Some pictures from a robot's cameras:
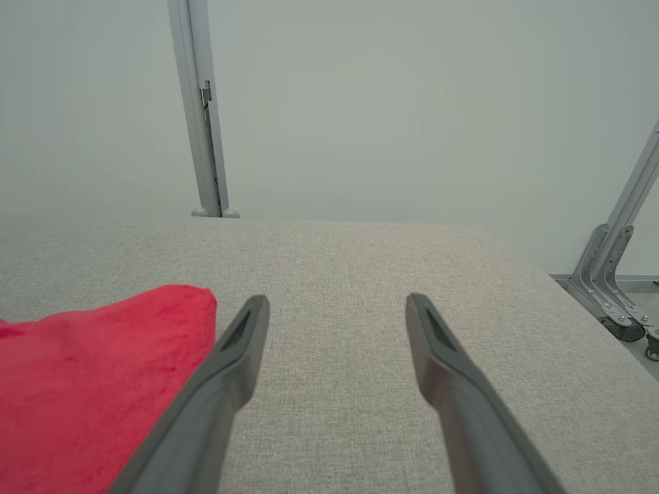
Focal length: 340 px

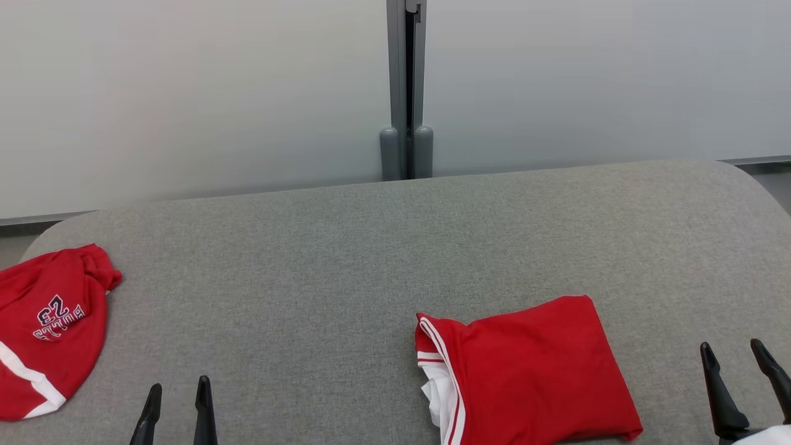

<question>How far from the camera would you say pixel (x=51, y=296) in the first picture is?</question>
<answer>In camera coordinates, pixel (x=51, y=296) in the first picture has a depth of 276 millimetres.</answer>
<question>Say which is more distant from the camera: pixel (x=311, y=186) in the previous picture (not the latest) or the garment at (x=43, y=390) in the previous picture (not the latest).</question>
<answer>Between pixel (x=311, y=186) in the previous picture (not the latest) and the garment at (x=43, y=390) in the previous picture (not the latest), the more distant from the lens is pixel (x=311, y=186) in the previous picture (not the latest).</answer>
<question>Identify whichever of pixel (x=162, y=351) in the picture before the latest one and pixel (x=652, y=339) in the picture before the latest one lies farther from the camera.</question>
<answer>Comparing pixel (x=162, y=351) in the picture before the latest one with pixel (x=652, y=339) in the picture before the latest one, the object at greater depth is pixel (x=652, y=339) in the picture before the latest one.</answer>
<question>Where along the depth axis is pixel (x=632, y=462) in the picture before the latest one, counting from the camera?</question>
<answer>The estimated depth of pixel (x=632, y=462) in the picture before the latest one from the camera is 194 millimetres.</answer>
